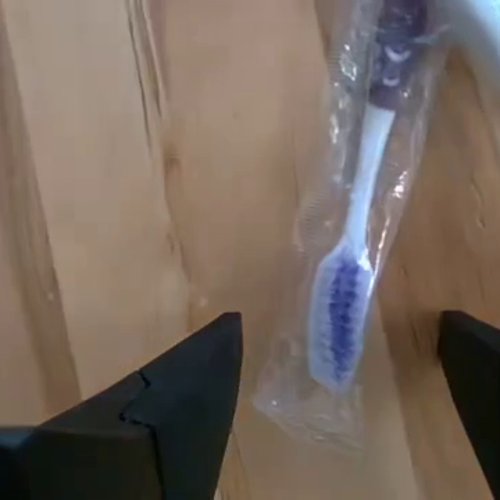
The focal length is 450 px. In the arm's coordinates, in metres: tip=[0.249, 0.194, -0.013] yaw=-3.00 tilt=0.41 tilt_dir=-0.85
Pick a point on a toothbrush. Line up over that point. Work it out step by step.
Toothbrush: pixel (345, 272)
Spot straight below the gripper: (349, 325)
Offset right in the picture ~ 0.000 m
Offset up in the picture ~ 0.013 m
Picture right, in the arm's axes = (cos(yaw), sin(yaw)) = (cos(-3.00), sin(-3.00)) = (-0.990, -0.141)
Picture up, in the arm's axes = (-sin(yaw), cos(yaw)) = (0.141, -0.990)
Move = offset right * picture right + offset up * picture up = 0.000 * (-0.990, -0.141) + 0.013 * (0.141, -0.990) = (0.002, -0.013) m
New position = tip + move = (0.249, 0.194) + (0.002, -0.013) = (0.251, 0.181) m
Length of the move = sqrt(0.002**2 + (-0.013)**2) = 0.013 m
Already lined up (within 0.02 m)? 0.013 < 0.02, so yes
